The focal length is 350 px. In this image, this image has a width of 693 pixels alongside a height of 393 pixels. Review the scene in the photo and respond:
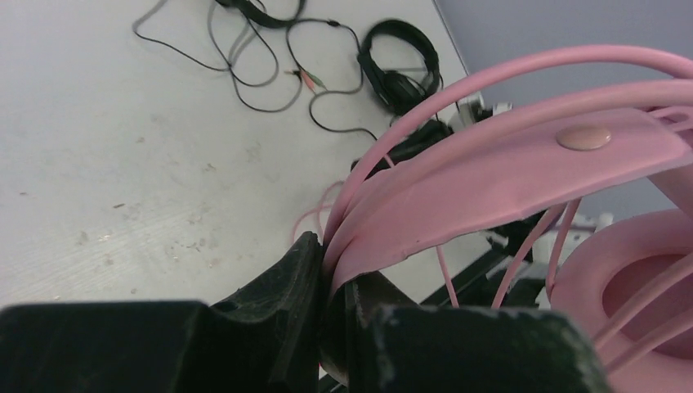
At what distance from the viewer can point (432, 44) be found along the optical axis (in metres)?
0.746

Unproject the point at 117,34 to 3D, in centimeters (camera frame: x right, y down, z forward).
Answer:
(-31.5, -23.0, 48.4)

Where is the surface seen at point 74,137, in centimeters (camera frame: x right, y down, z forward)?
(-34.1, -7.9, 44.2)

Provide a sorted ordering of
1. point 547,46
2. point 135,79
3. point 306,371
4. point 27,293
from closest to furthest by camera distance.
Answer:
1. point 306,371
2. point 27,293
3. point 135,79
4. point 547,46

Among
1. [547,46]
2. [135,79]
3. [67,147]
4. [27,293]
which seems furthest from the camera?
[547,46]

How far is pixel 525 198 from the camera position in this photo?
8.3cm

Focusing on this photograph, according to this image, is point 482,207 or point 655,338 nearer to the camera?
point 482,207

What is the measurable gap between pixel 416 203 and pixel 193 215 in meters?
0.456

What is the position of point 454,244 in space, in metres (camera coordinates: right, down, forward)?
(0.212, 0.083, 0.680)

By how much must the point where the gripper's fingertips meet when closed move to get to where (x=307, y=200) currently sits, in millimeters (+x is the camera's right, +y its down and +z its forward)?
(-54, -18, 416)

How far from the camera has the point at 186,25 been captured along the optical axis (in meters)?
0.528

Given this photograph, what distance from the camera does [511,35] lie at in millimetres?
724

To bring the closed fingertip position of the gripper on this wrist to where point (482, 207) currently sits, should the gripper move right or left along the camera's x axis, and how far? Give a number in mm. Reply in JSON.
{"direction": "right", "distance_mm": 39}

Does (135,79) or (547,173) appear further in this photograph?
(135,79)

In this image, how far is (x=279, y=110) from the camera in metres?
0.571

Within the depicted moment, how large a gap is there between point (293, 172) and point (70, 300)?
1.079 feet

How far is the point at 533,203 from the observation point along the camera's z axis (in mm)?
83

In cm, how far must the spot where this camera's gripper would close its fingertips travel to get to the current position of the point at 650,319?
16.2

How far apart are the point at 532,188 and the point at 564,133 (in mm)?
17

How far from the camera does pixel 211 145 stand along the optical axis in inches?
20.26

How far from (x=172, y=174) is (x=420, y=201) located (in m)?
0.469

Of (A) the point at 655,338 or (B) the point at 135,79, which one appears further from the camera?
(B) the point at 135,79

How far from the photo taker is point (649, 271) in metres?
0.176

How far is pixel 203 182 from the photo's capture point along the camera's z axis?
1.645 ft

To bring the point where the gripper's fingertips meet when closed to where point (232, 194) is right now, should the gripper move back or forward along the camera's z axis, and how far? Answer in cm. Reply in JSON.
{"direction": "forward", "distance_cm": 36.7}

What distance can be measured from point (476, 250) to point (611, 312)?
1.770 ft

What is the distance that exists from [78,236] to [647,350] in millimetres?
535
